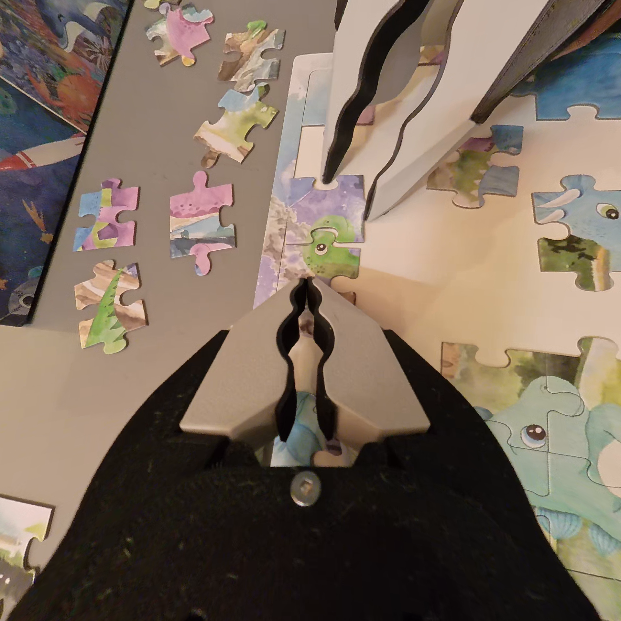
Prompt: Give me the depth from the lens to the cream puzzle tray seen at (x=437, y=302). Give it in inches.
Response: 5.6 inches

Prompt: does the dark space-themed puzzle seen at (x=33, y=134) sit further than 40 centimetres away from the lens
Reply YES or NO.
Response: NO

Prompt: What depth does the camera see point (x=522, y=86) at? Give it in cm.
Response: 15.8 centimetres

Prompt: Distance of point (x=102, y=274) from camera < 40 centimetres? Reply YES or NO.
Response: YES

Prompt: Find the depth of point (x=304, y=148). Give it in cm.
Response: 17.3 centimetres

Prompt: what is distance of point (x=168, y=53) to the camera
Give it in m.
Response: 0.207 metres

